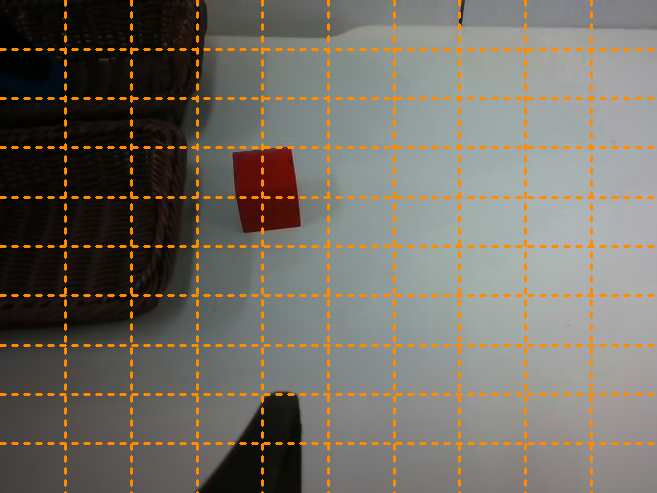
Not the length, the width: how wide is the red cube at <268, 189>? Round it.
5 cm.
